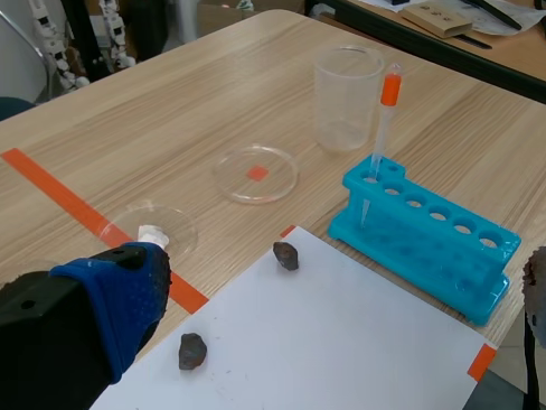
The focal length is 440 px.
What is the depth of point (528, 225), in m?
0.451
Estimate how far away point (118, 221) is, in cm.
42.6
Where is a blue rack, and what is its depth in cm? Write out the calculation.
Location: (452, 252)
Edges: (349, 190), (507, 286)
Span in pixels = √((507 - 349)² + (286 - 190)²) = 185 px
Actual span ≈ 16.1 cm
Depth = focal length · actual span / span in pixels = 440 · 16.1 / 185 = 38.3 cm
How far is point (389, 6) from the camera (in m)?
0.870
